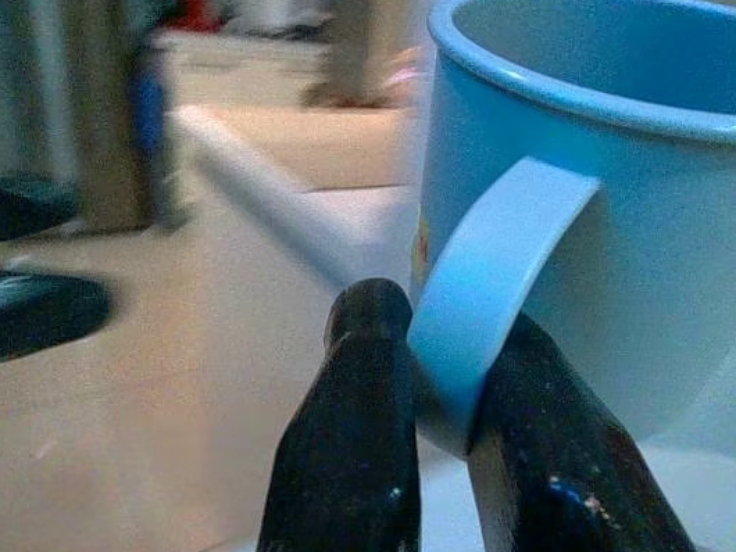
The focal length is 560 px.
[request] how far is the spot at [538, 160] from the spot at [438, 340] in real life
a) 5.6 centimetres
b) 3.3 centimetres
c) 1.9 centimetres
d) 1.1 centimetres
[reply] b
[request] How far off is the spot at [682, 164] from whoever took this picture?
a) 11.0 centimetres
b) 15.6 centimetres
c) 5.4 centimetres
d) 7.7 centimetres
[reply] d
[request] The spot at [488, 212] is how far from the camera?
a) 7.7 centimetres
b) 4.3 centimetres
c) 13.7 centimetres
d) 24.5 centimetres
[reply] a
